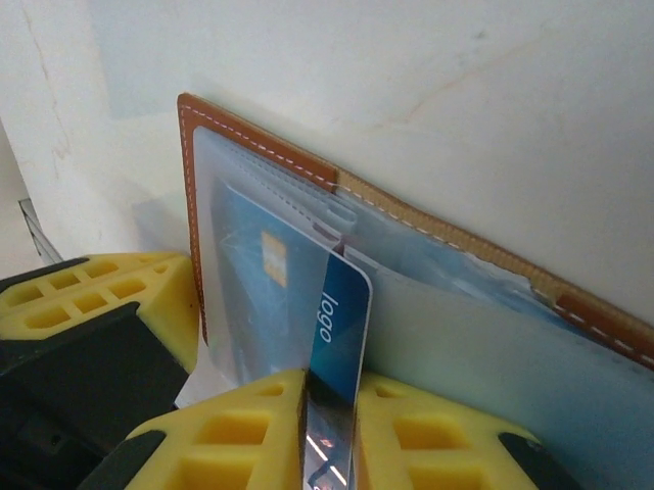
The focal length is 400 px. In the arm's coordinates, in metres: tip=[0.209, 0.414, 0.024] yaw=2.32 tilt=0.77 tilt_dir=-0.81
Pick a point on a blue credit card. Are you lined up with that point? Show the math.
Blue credit card: at (342, 317)
Where the gripper would land if it went straight down: (330, 388)
Gap right in the image: about 0.001 m
Gap up in the image: about 0.021 m
Image right, in the arm's axes = (cos(yaw), sin(yaw)) = (cos(2.32), sin(2.32)) = (-0.681, 0.732)
Image up, in the arm's axes = (-sin(yaw), cos(yaw)) = (-0.732, -0.681)
Move = gap right * image right + gap up * image up = 0.001 * (-0.681, 0.732) + 0.021 * (-0.732, -0.681) = (-0.016, -0.014) m
Goal = tip + move = (0.209, 0.414) + (-0.016, -0.014) = (0.193, 0.400) m
Length of the move = sqrt((-0.016)^2 + (-0.014)^2) = 0.021 m
Lined up (within 0.02 m)? 0.021 >= 0.02, so no
